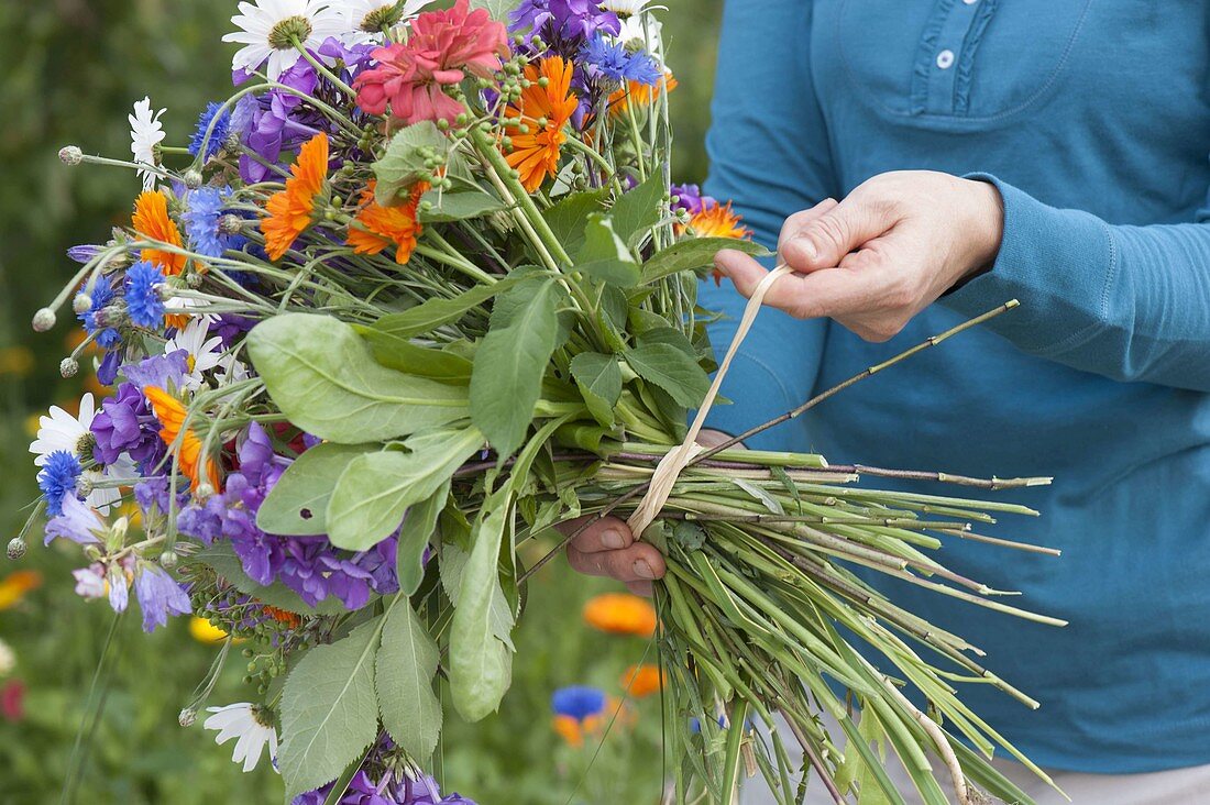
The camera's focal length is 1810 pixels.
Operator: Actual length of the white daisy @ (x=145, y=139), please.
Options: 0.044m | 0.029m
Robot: 0.044m
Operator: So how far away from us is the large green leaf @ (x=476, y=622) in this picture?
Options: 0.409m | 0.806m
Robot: 0.806m
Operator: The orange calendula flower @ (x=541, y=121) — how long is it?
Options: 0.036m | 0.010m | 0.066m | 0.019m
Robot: 0.066m
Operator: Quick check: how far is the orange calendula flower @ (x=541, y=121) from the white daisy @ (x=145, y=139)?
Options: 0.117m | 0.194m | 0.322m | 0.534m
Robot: 0.194m
